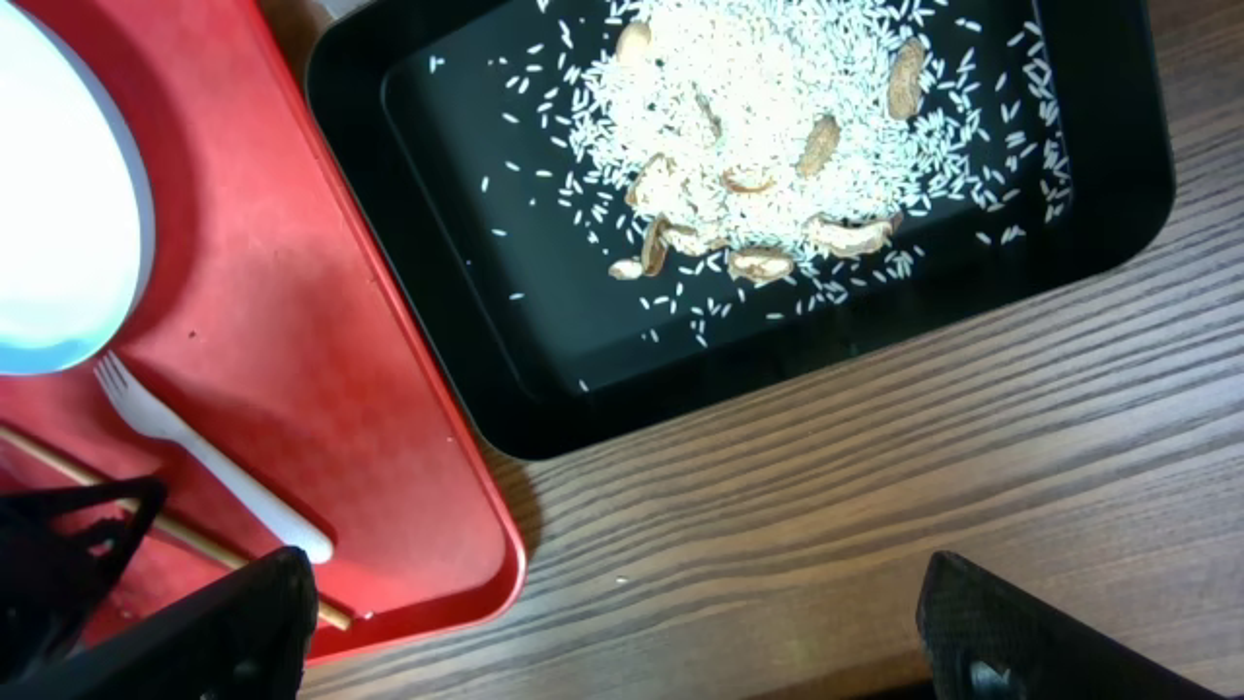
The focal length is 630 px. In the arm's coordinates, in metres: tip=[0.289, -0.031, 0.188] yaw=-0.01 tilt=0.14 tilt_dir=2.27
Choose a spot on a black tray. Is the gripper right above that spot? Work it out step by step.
Black tray: pixel (416, 135)
Going straight down, the gripper lands at: (660, 290)
Gap right in the image ≈ -0.107 m
Gap up in the image ≈ 0.065 m
Image right, in the arm's axes = (cos(yaw), sin(yaw)) = (cos(-0.01), sin(-0.01)) = (1.000, -0.010)
Image up, in the arm's axes = (-sin(yaw), cos(yaw)) = (0.010, 1.000)
Move = gap right · image right + gap up · image up = -0.107 · (1.000, -0.010) + 0.065 · (0.010, 1.000) = (-0.106, 0.066) m
Target = tip + move = (0.289, -0.031) + (-0.106, 0.066) = (0.183, 0.035) m
Distance to move = √((-0.106)² + 0.066²) = 0.125 m
Lined up (within 0.02 m)? 0.125 ≥ 0.02, so no
